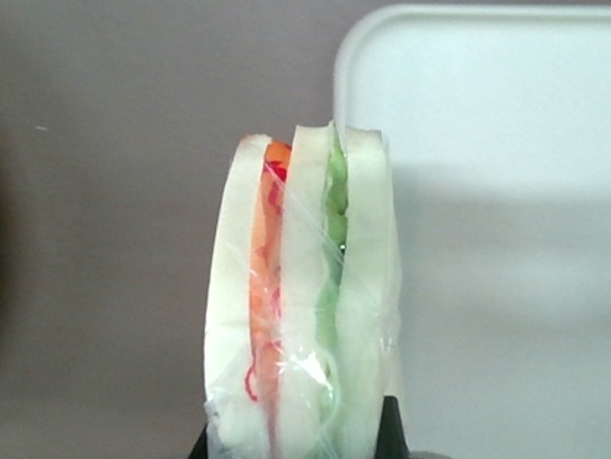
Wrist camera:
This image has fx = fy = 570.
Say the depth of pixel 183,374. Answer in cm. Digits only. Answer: 34.8
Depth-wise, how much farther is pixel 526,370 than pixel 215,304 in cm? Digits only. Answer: 17.1
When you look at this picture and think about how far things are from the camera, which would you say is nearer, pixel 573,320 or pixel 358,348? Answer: pixel 358,348
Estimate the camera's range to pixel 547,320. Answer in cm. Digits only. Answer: 29.5
